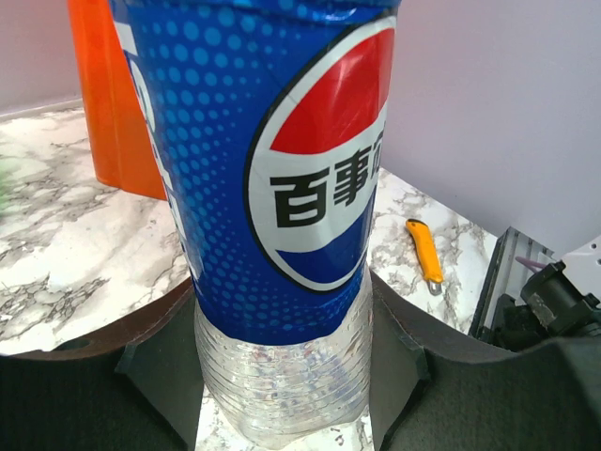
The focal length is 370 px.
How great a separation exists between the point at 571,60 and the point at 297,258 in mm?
695

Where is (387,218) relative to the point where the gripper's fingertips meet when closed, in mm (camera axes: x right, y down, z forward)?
(153, -39, 497)

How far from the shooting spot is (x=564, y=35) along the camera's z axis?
1.816 feet

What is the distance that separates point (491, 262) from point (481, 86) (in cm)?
31.2

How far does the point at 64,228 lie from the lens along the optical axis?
429mm

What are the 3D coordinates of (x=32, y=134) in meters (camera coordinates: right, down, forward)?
(-0.393, -0.138, 0.527)

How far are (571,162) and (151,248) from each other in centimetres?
68.6

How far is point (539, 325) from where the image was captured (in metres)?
0.449

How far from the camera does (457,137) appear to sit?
0.706m

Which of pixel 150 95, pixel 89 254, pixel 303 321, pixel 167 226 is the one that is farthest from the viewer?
pixel 167 226

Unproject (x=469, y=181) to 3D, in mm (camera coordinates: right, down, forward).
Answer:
(330, -96, 732)

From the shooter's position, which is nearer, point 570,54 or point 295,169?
point 295,169

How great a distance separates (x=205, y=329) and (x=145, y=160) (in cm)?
41.7

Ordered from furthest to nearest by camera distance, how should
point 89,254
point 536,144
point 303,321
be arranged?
point 536,144 → point 89,254 → point 303,321

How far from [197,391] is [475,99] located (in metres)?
0.705

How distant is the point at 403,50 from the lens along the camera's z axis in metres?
0.686

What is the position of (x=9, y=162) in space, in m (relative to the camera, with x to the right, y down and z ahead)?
(-0.385, -0.089, 0.477)

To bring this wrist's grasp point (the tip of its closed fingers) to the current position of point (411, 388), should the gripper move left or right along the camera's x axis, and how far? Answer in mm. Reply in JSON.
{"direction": "right", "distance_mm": 28}

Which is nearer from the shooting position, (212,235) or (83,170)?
(212,235)

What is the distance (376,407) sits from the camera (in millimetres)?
106

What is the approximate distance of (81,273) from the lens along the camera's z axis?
394mm

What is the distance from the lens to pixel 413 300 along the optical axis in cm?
52.1

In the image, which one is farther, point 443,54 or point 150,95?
point 443,54

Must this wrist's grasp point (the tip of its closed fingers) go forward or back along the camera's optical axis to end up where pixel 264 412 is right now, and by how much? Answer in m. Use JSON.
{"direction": "back", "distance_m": 0.042}

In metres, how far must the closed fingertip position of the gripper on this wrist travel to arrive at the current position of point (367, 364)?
0.050

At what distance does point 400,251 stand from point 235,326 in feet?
1.745

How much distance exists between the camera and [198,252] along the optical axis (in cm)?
7.6
